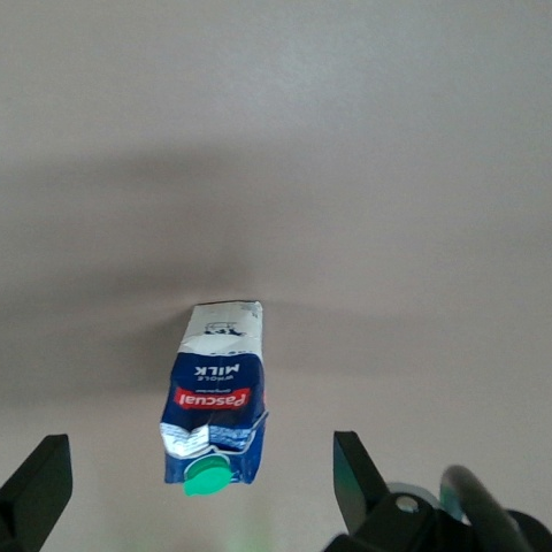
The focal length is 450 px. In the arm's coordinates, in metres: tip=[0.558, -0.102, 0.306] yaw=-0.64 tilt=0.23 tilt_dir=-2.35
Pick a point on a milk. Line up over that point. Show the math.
Milk: at (215, 397)
Spot straight below the gripper: (226, 234)
Gap right in the image ~ -0.006 m
Gap up in the image ~ -0.084 m
Image right, in the arm's axes = (cos(yaw), sin(yaw)) = (cos(-0.64), sin(-0.64)) = (0.802, -0.597)
Image up, in the arm's axes = (-sin(yaw), cos(yaw)) = (0.597, 0.802)
Move = gap right * image right + gap up * image up = -0.006 * (0.802, -0.597) + (-0.084) * (0.597, 0.802) = (-0.055, -0.064) m
Goal = tip + move = (0.558, -0.102) + (-0.055, -0.064) = (0.503, -0.166) m
Length of the move = sqrt((-0.055)**2 + (-0.064)**2) = 0.084 m
Lined up before the move (within 0.02 m)? 0.084 >= 0.02, so no
